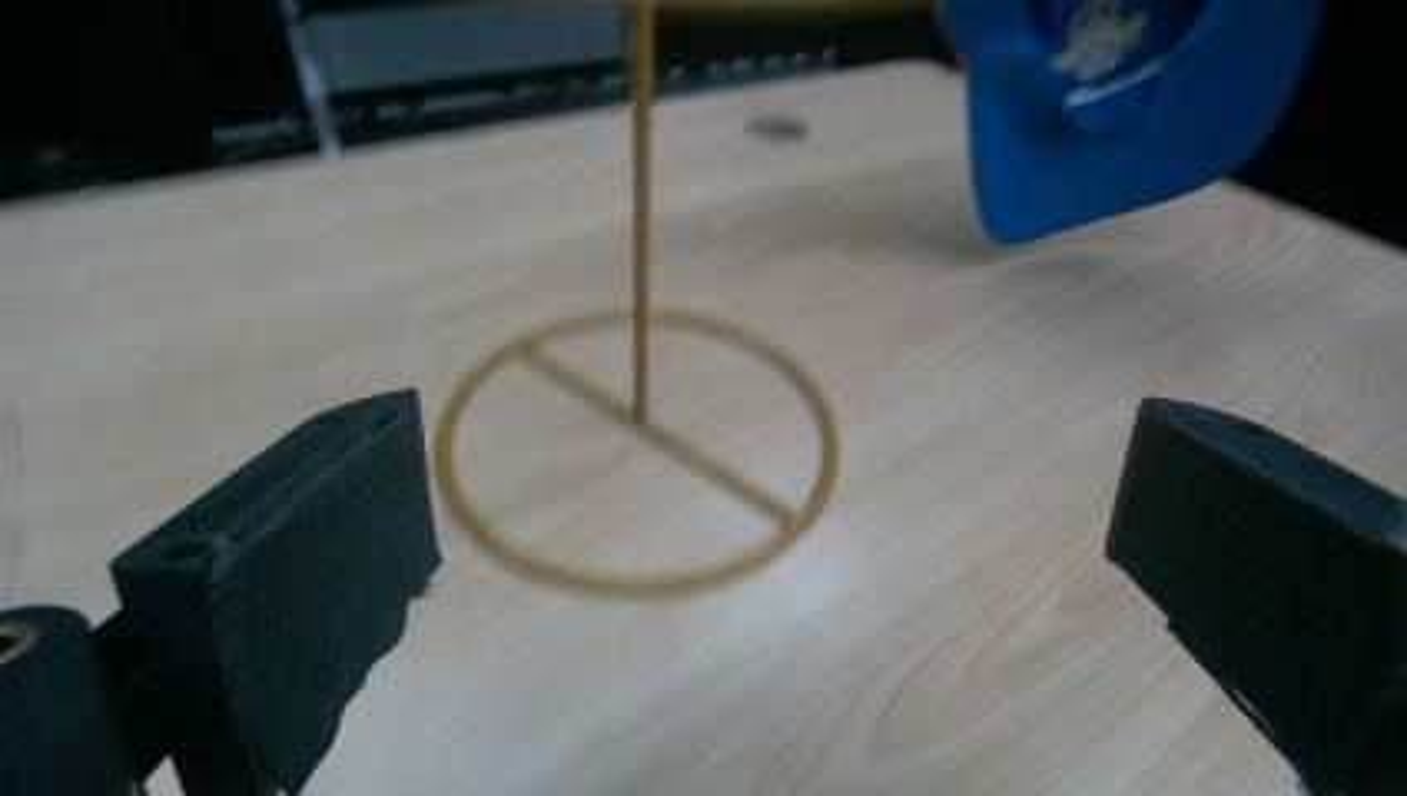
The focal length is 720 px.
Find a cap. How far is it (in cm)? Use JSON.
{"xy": [1126, 91], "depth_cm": 35.5}
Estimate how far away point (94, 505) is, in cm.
25.3
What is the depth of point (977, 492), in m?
0.283
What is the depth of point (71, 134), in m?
1.489
